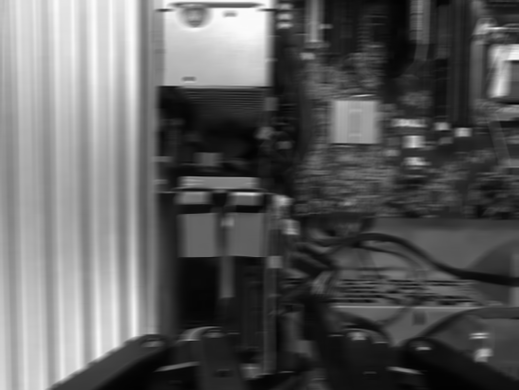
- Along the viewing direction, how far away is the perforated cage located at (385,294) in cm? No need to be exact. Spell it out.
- thirty-one centimetres
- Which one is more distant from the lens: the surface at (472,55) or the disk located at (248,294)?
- the surface at (472,55)
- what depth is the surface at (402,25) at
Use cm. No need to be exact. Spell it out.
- thirty centimetres
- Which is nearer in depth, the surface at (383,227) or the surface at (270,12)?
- the surface at (270,12)
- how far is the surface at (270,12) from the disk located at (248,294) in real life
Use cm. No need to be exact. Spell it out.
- seventeen centimetres
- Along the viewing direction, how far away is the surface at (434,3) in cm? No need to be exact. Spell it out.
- thirty-four centimetres
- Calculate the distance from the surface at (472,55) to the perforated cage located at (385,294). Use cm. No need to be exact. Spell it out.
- twenty-four centimetres
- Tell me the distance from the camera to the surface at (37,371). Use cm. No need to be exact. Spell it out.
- thirty-six centimetres
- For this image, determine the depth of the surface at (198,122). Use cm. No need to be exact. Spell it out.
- twenty-six centimetres
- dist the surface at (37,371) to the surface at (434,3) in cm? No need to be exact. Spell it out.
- fifty-four centimetres
